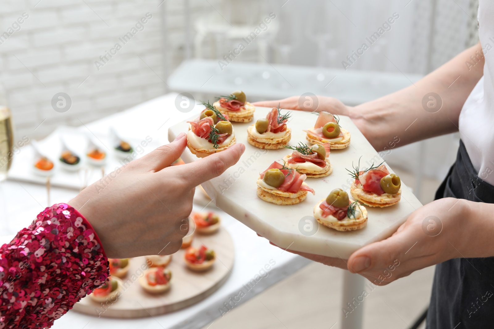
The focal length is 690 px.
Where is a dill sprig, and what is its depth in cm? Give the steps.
Pixel: (357, 169)
Endpoints: (349, 172), (384, 162)
Apparent size = sqrt((384 - 349)^2 + (172 - 162)^2) = 36 px
True size ≈ 4.1 cm
Distance = focal length * true size / apparent size = 690 * 4.1 / 36 = 78.6 cm
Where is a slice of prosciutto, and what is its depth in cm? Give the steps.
Pixel: (290, 179)
Endpoints: (268, 167), (315, 193)
Apparent size = sqrt((315 - 268)^2 + (193 - 167)^2) = 54 px
True size ≈ 5.8 cm
Distance = focal length * true size / apparent size = 690 * 5.8 / 54 = 74.1 cm
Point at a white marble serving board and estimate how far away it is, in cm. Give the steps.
Pixel: (291, 217)
Endpoints: (168, 138), (405, 219)
Apparent size = sqrt((405 - 168)^2 + (219 - 138)^2) = 250 px
True size ≈ 27.0 cm
Distance = focal length * true size / apparent size = 690 * 27.0 / 250 = 74.5 cm
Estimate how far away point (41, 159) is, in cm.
106.1
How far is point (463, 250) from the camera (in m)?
0.694
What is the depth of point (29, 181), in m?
1.041
